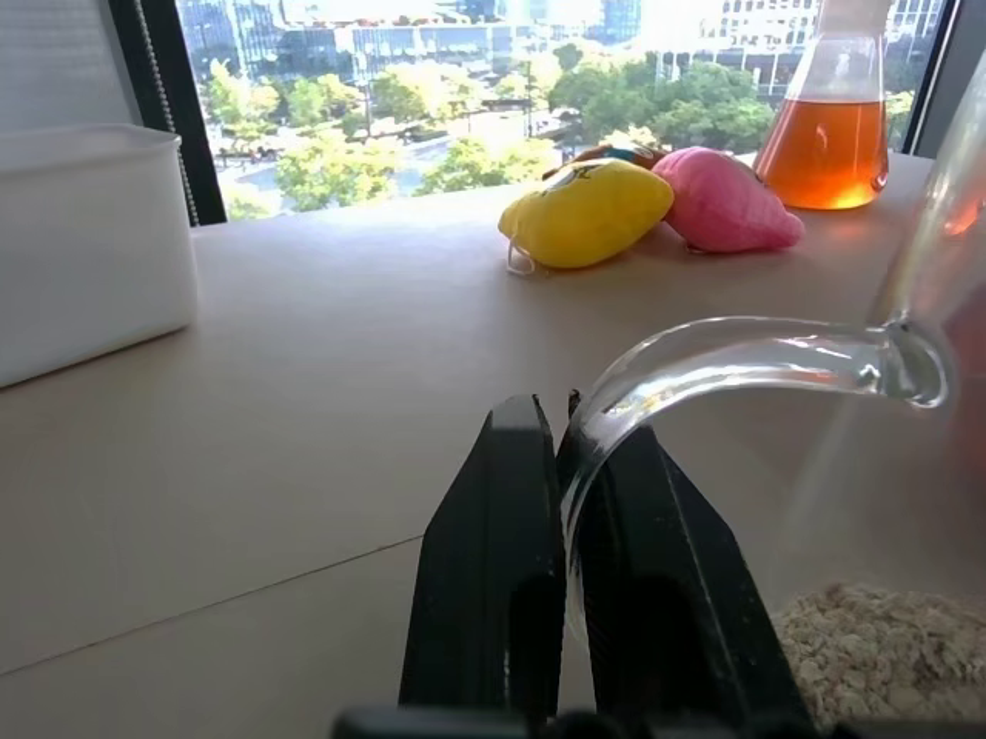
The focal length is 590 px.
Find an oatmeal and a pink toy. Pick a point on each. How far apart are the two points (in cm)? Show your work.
Oatmeal: at (880, 656), depth ~ 11.9 cm
Pink toy: at (723, 200), depth ~ 34.9 cm
Gap in the image plane ~ 16.8 cm
Depth gap = 34.9 - 11.9 = 23.0 cm
Total distance = sqrt(gap in the image plane**2 + depth gap**2) = sqrt(16.8**2 + 23.0**2) = 28.5 cm
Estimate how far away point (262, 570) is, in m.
0.166
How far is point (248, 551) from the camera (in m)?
0.172
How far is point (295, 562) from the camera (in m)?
0.167
